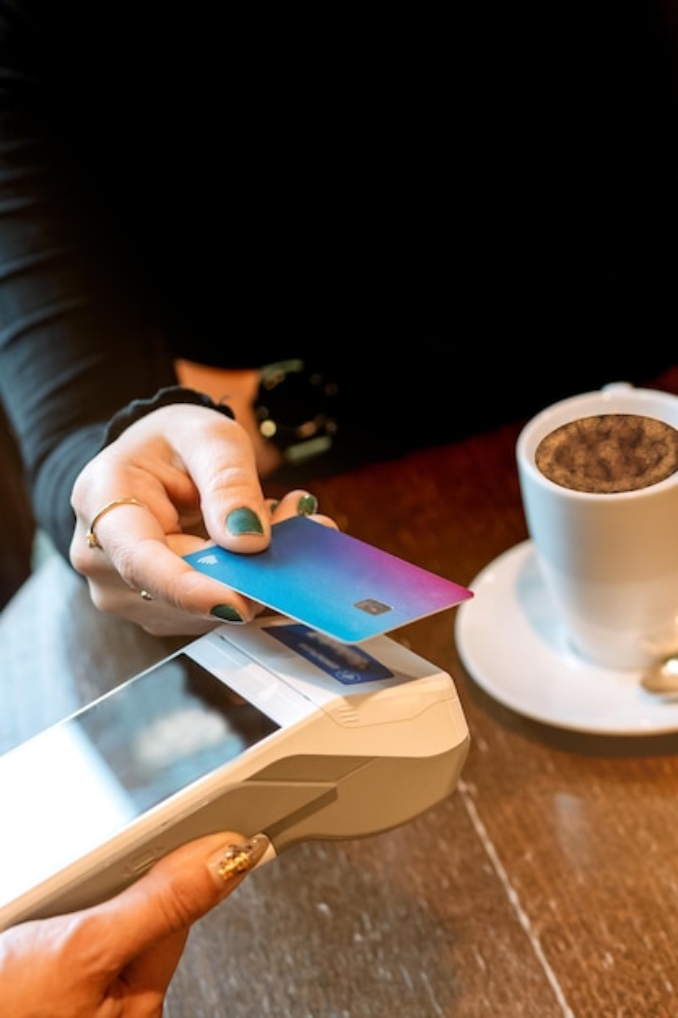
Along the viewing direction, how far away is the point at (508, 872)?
54.2 centimeters.

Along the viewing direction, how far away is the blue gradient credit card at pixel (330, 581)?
47.1 centimeters.

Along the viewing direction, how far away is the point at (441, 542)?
69.5 centimeters.

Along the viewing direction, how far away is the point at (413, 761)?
48.8 centimeters.

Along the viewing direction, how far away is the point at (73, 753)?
49.0 centimeters.

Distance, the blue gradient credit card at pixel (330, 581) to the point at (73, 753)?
10.0 centimeters.

